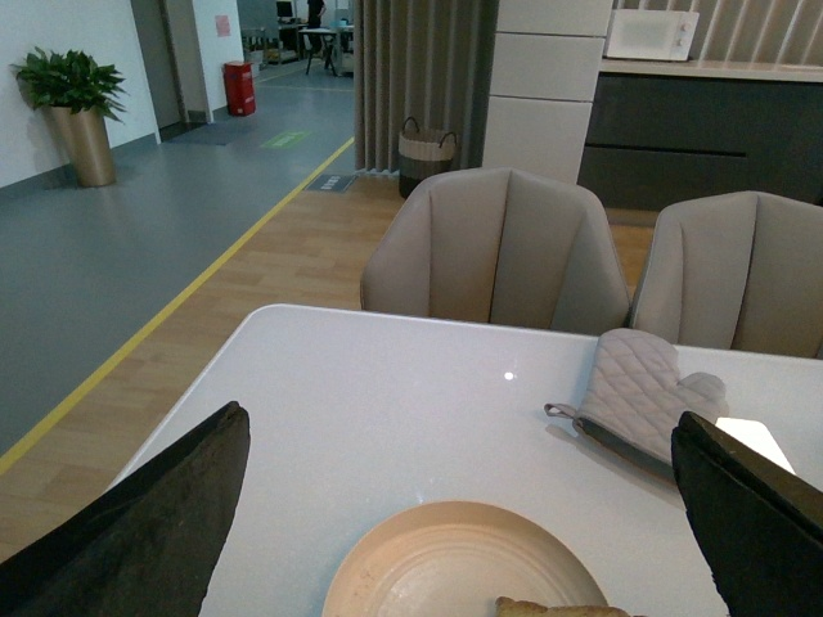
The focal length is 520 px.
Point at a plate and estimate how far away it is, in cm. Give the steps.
Position in the image: (437, 566)
Endpoints: (345, 559), (576, 559)
Span in pixels = 576 - 345 = 231 px
Real span ~ 19.4 cm
Distance from the camera = focal length * real span / span in pixels = 520 * 19.4 / 231 = 43.7 cm
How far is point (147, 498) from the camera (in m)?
0.071
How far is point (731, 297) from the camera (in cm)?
87.1
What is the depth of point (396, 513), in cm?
46.0
